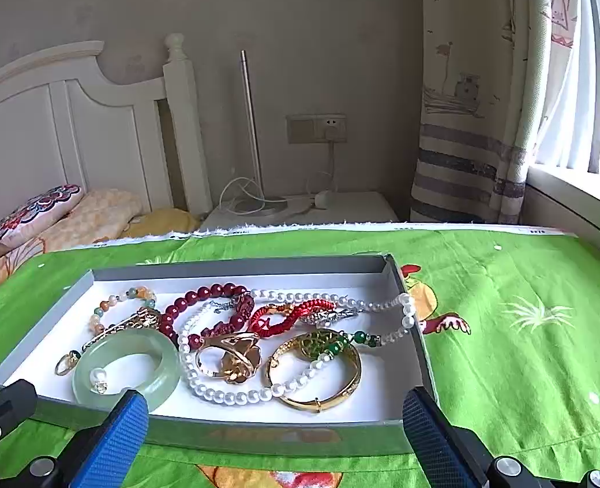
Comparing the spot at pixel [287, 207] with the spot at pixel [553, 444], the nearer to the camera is the spot at pixel [553, 444].
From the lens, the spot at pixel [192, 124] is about 98.1 cm away.
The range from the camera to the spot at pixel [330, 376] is 20.8 cm.
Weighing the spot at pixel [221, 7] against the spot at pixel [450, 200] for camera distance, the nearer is the spot at pixel [450, 200].
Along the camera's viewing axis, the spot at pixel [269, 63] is 95.0 cm out.
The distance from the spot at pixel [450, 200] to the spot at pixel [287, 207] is 43.3 cm.
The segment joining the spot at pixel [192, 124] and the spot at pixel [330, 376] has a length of 94.9 cm.
